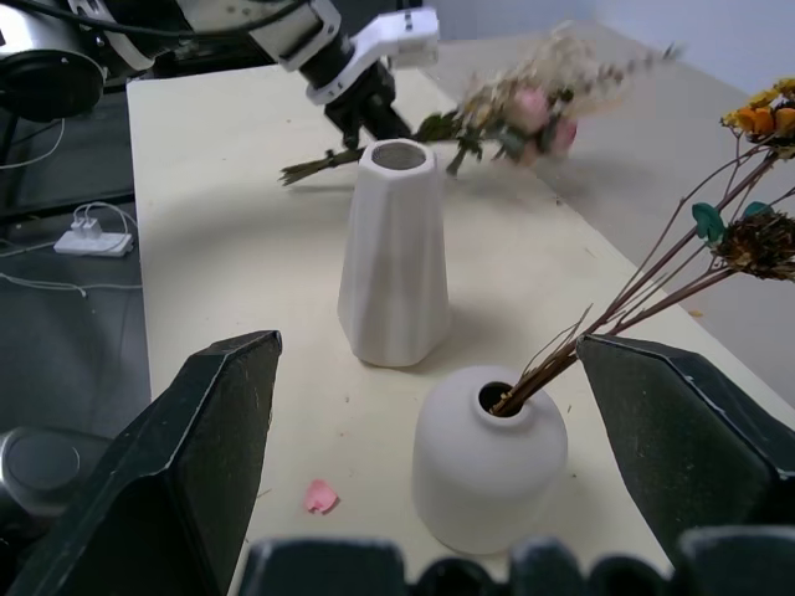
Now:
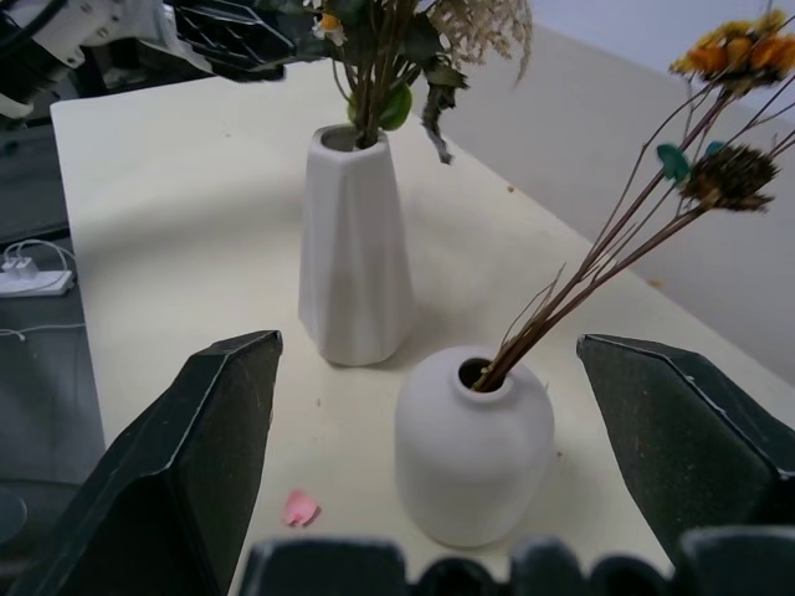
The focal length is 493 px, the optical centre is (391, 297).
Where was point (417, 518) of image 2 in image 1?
[428, 521]
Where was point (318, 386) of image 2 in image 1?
[349, 383]
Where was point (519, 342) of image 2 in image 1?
[540, 373]
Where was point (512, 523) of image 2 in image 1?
[517, 538]
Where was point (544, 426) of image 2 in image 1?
[556, 454]
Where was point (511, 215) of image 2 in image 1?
[556, 229]
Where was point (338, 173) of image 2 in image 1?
[384, 189]
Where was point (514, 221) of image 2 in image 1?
[559, 236]
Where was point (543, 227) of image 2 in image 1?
[587, 245]
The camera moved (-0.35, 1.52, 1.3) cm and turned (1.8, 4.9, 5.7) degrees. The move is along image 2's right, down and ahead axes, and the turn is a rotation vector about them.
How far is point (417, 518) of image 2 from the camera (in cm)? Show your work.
In image 1: (428, 521)
Lens distortion: small
With the camera's turn undone = (428, 521) rotated by (-1.8, -4.9, -5.7) degrees = (409, 536)
Disparity in y = 536 - 518 = 18 px
Pixels from centre = 536 - 297 = 239 px
Depth = (focal length * move down - pixels from centre * move ahead) / disparity = (493 * 1.52 - 239 * 1.3) / 18 = (749.36 - 310.7) / 18 = 438.66 / 18 = 24.4 cm
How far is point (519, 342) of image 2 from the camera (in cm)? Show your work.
In image 1: (540, 373)
Lens distortion: small
With the camera's turn undone = (540, 373) rotated by (-1.8, -4.9, -5.7) degrees = (503, 374)
Disparity in y = 374 - 342 = 32 px
Pixels from centre = 374 - 297 = 77 px
Depth = (focal length * move down - pixels from centre * move ahead) / disparity = (493 * 1.52 - 77 * 1.3) / 32 = (749.36 - 100.1) / 32 = 649.26 / 32 = 20.3 cm
